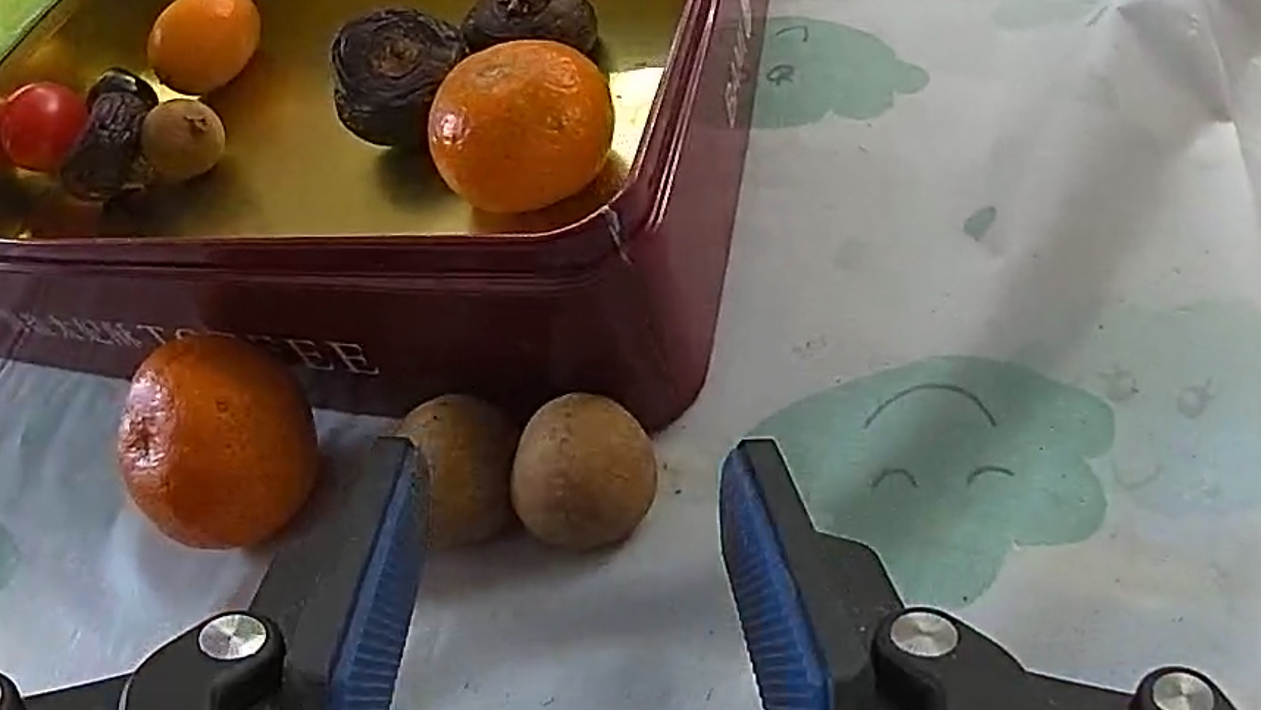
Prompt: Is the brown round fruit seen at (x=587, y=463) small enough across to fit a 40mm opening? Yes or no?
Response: Yes.

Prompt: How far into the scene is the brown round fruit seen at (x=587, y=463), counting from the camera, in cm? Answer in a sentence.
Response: The estimated depth of the brown round fruit seen at (x=587, y=463) from the camera is 13.5cm.

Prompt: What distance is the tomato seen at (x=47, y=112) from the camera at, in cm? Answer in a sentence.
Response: The z-distance from the camera to the tomato seen at (x=47, y=112) is 25.3cm.

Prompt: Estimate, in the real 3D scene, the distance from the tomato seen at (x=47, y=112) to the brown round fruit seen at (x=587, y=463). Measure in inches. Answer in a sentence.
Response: Measured point to point, the tomato seen at (x=47, y=112) and the brown round fruit seen at (x=587, y=463) are 8.6in apart.

